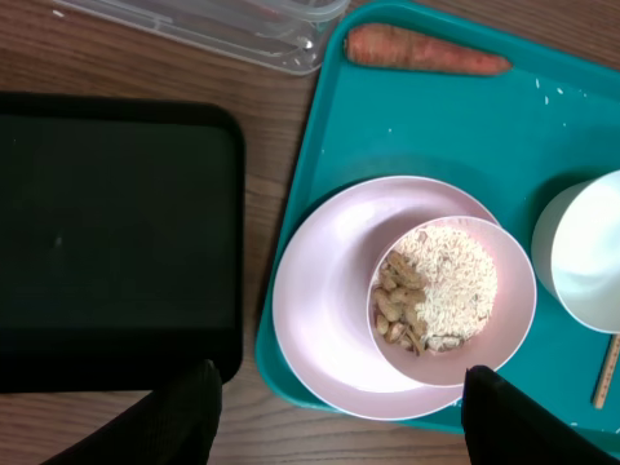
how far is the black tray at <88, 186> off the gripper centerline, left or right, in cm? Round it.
18 centimetres to the left.
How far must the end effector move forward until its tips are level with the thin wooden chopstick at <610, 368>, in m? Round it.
0.20 metres.
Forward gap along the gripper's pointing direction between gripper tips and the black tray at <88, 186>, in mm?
202 millimetres.
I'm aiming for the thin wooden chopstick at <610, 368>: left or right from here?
Right.
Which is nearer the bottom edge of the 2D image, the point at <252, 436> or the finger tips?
The point at <252, 436>.
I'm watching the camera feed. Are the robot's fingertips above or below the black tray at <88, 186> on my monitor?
Below.
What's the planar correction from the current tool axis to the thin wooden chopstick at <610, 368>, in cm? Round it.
23 centimetres to the right, 19 centimetres down.
